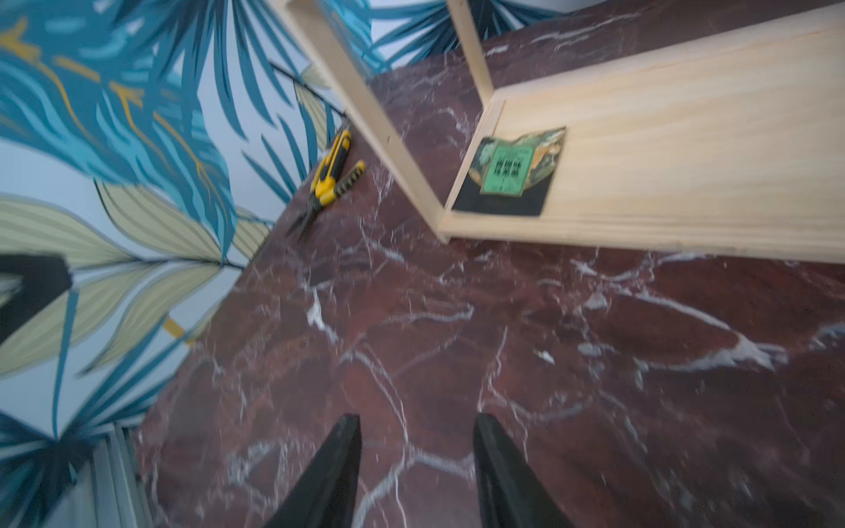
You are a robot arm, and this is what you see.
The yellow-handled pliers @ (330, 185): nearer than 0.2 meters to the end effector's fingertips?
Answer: no
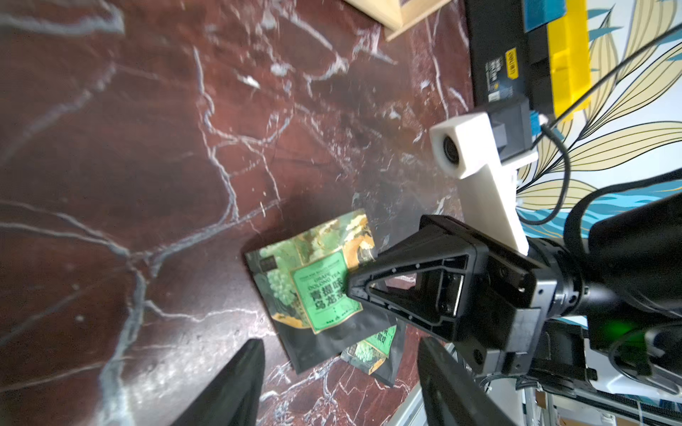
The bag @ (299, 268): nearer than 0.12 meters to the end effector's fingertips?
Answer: yes
